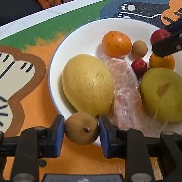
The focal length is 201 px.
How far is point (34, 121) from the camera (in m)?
0.258
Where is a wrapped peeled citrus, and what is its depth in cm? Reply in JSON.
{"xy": [125, 92], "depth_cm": 23.1}
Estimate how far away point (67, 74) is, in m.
0.232
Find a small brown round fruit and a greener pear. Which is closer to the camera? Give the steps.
Small brown round fruit: at (82, 128), depth ≈ 14.7 cm
Greener pear: at (165, 98), depth ≈ 20.7 cm
Compare the depths: 14.7 < 20.7
Answer: small brown round fruit
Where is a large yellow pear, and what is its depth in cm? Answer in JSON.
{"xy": [87, 87], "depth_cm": 21.8}
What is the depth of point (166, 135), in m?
0.099
